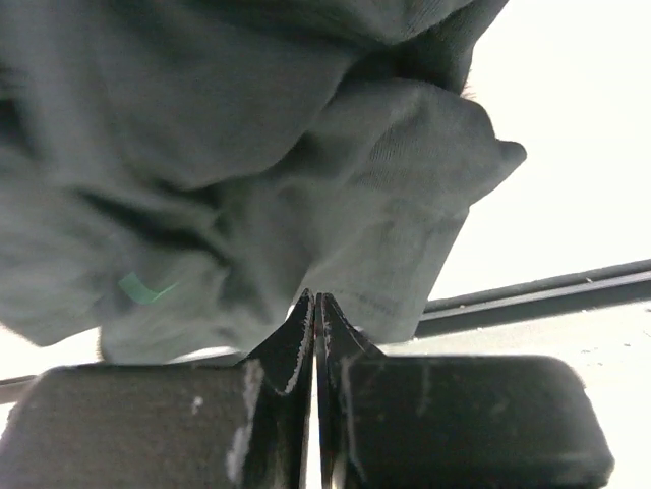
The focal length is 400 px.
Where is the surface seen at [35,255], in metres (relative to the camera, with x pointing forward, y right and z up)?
(0.158, -0.117, -0.003)

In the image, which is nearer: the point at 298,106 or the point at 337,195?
the point at 298,106

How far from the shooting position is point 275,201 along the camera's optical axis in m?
0.140

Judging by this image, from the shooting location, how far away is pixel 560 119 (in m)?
0.125

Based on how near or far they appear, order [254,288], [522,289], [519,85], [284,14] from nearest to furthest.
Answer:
[284,14]
[519,85]
[254,288]
[522,289]

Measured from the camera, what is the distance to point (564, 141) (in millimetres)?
131

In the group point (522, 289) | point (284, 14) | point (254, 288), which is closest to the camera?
point (284, 14)

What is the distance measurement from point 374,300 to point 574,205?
0.288 ft

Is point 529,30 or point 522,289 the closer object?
point 529,30

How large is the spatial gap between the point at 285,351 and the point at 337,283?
0.088 meters

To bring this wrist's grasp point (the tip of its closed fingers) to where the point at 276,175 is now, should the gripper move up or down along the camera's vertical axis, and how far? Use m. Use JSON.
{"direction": "up", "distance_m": 0.042}

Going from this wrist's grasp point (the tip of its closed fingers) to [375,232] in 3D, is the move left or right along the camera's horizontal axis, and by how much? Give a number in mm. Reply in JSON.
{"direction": "right", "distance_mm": 22}

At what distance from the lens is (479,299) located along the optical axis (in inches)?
8.23

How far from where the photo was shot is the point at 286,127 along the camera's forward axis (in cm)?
11.2

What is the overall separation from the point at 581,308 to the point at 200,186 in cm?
20.1

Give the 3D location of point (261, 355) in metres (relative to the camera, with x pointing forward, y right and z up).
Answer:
(0.087, -0.014, -0.024)

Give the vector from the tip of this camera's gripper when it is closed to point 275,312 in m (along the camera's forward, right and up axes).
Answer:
(0.024, -0.019, -0.010)

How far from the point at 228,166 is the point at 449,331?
169 millimetres

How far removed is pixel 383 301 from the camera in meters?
0.176

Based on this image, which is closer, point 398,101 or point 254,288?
point 398,101

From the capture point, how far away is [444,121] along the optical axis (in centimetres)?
11.5

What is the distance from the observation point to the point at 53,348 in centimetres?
27.1

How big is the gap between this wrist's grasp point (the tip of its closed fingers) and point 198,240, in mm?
49

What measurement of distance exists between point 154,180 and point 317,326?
70 mm

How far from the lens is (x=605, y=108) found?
0.121 meters

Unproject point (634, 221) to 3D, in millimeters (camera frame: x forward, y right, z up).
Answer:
(159, 124, 10)

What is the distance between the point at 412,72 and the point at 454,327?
160mm
